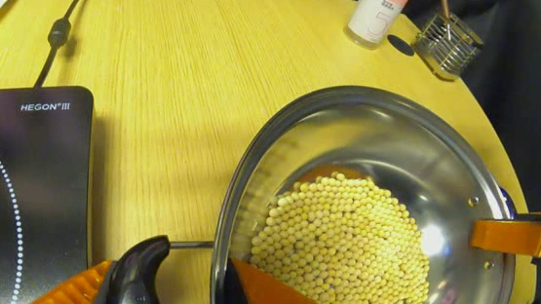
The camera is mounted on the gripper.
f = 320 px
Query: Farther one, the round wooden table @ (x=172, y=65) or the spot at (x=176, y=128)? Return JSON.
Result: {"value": "round wooden table @ (x=172, y=65)"}
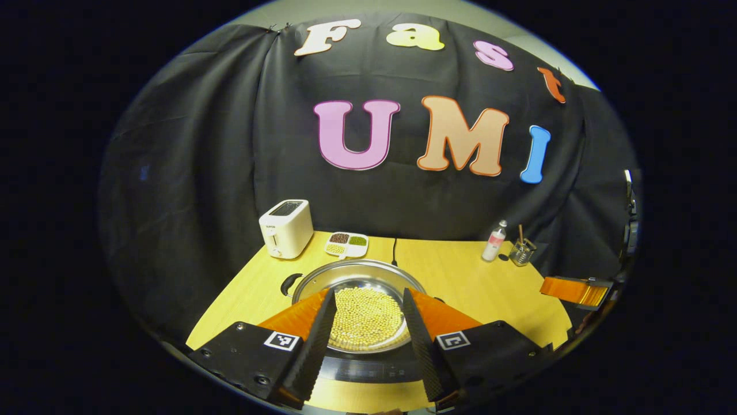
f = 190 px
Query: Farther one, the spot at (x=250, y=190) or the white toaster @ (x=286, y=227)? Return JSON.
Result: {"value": "spot at (x=250, y=190)"}
